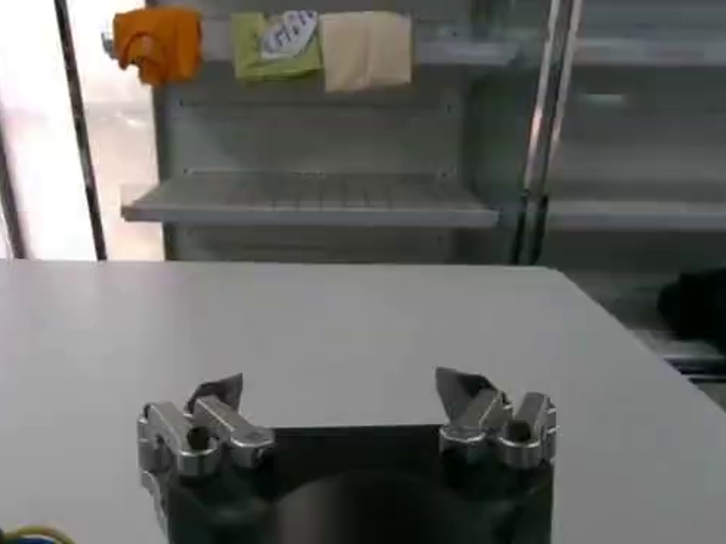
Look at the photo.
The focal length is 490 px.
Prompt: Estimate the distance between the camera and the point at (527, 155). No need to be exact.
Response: 1.0 m.

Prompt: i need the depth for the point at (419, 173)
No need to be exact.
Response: 1.5 m.

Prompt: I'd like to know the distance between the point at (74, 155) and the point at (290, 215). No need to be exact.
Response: 1.1 m.

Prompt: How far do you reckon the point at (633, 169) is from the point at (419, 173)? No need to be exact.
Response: 0.7 m.

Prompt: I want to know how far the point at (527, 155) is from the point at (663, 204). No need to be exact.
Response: 0.5 m.

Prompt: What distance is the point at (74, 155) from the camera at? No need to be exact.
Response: 1.7 m.

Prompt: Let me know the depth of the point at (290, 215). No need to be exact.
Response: 1.2 m.

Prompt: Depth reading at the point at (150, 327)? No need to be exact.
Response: 0.5 m.

